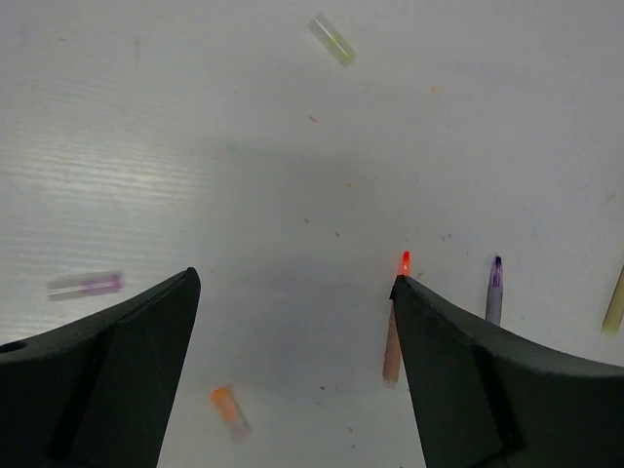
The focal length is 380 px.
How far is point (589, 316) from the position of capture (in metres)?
0.360

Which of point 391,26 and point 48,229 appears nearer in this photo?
point 48,229

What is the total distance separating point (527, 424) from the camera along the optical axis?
0.057 m

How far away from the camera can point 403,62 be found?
303 mm

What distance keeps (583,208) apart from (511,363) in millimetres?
368

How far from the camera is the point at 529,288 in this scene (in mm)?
340

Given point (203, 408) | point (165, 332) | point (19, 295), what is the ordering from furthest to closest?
point (203, 408) → point (19, 295) → point (165, 332)

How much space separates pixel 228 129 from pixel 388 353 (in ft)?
0.687

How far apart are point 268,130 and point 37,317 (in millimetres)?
194

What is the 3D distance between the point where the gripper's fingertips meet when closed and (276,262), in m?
0.130

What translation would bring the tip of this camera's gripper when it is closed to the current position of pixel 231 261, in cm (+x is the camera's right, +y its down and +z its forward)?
(-5.0, 0.0, 12.0)

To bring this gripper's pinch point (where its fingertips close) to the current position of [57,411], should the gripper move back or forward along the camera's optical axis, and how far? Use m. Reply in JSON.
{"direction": "back", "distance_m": 0.081}

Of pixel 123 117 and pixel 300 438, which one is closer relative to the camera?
pixel 123 117

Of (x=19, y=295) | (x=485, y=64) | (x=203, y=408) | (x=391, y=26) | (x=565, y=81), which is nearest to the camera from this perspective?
(x=19, y=295)

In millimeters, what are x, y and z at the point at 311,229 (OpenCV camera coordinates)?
(1, -5, 285)

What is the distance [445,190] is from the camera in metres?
0.315

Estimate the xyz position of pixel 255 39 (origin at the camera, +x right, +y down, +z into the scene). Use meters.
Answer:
(-0.039, -0.141, 0.271)

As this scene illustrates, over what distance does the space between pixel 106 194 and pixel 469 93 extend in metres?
0.292

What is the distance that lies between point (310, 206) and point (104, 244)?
5.58 inches

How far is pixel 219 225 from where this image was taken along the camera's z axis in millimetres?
267

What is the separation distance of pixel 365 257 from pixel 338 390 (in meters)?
0.104

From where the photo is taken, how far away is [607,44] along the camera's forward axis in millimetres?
361

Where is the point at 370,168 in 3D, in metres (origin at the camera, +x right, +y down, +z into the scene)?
(0.047, -0.053, 0.297)

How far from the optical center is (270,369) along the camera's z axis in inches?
10.94

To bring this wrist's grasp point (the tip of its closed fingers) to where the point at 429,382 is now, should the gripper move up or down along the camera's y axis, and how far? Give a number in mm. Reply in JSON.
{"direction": "down", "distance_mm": 22}

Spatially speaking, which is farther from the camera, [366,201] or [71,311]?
[366,201]

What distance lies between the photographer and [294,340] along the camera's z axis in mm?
283
